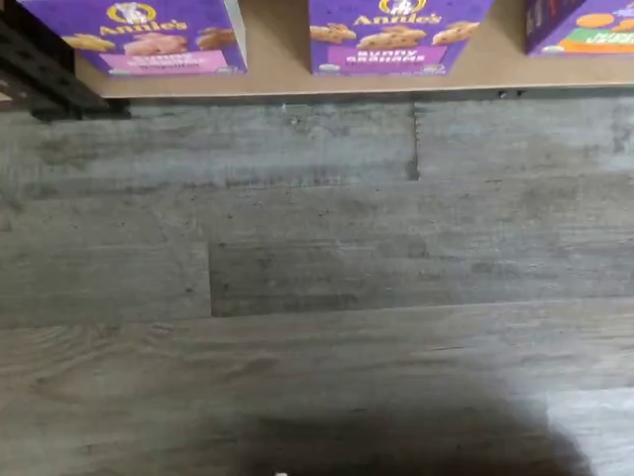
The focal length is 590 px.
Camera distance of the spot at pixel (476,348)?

About 66.4 centimetres.

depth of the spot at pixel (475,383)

About 66.3 centimetres.

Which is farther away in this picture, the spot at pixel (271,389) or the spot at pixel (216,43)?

The spot at pixel (271,389).

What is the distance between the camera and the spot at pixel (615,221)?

About 67.4 centimetres.

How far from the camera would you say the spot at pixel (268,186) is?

About 67.2 centimetres.

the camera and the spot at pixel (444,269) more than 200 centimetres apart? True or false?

False.

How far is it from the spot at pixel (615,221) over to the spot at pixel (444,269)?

About 19.9 centimetres.

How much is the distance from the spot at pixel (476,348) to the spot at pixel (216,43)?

About 41.6 centimetres.

